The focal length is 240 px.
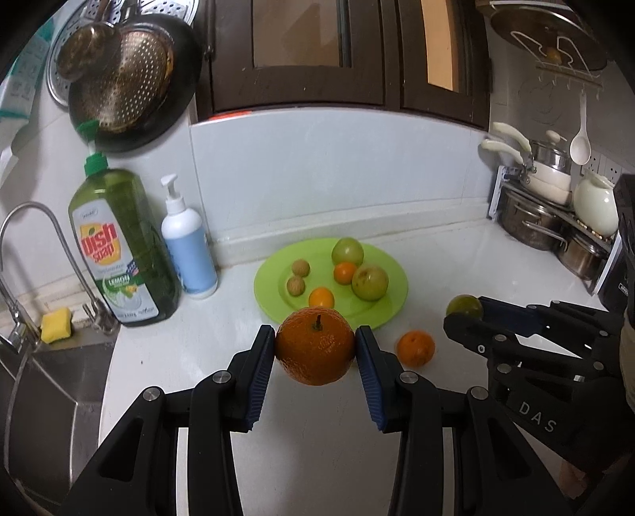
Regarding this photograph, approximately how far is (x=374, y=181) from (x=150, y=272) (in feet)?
1.330

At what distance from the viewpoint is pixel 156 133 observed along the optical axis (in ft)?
0.839

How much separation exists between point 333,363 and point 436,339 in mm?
227

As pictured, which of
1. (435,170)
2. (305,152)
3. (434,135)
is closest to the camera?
(305,152)

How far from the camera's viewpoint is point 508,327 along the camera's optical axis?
0.405 feet

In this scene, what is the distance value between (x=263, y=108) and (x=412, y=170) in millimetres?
315

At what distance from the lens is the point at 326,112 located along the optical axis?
1.095 feet

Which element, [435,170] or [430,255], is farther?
[435,170]

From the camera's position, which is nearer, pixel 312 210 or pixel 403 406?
pixel 403 406

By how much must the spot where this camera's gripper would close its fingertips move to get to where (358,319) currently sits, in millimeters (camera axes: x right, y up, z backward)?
(54, -26, -159)

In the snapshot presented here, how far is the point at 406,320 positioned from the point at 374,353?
0.234 metres

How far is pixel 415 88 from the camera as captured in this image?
1.302 feet

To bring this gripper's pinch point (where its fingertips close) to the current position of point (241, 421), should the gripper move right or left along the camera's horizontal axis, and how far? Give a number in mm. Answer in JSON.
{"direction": "left", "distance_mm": 22}

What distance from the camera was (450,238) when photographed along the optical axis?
1.565ft

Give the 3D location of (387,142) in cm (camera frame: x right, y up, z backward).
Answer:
(13.4, 23.5, -39.3)

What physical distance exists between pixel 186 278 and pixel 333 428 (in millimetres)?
271

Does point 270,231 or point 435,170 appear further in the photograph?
point 435,170

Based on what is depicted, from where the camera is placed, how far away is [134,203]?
0.228m

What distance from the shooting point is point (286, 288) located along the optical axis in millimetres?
350

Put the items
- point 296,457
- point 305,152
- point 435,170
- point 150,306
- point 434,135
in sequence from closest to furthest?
point 296,457, point 150,306, point 305,152, point 434,135, point 435,170

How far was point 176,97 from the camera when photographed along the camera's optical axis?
22.7 cm

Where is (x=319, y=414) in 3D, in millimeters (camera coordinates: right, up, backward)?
(5, -139, -204)

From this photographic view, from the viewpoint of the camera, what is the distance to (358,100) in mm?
392

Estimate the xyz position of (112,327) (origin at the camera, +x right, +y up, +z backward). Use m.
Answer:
(-0.343, -0.098, -0.298)

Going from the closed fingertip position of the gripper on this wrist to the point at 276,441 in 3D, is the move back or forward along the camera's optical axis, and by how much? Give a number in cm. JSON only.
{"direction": "forward", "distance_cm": 5.0}

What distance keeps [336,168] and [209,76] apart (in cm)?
28.7

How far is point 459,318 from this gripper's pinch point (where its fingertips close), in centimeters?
9.1
